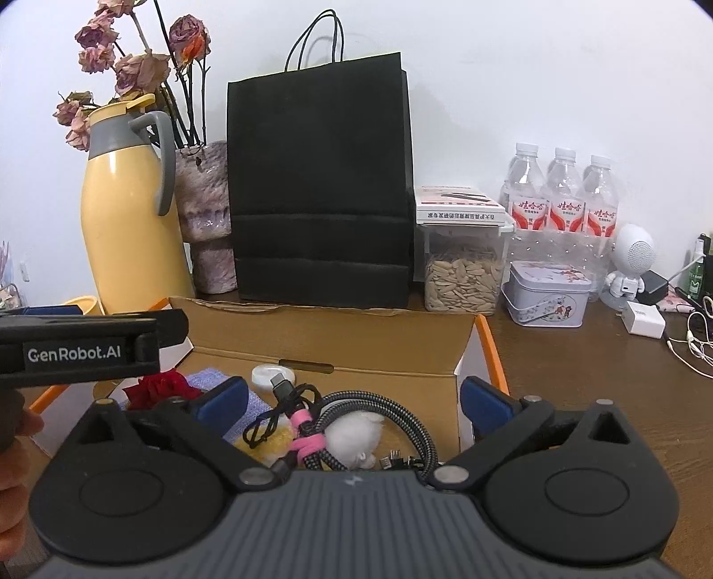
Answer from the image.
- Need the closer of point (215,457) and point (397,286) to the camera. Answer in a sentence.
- I'd say point (215,457).
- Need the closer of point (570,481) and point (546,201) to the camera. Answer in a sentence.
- I'd say point (570,481).
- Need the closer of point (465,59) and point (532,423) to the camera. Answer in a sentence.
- I'd say point (532,423).
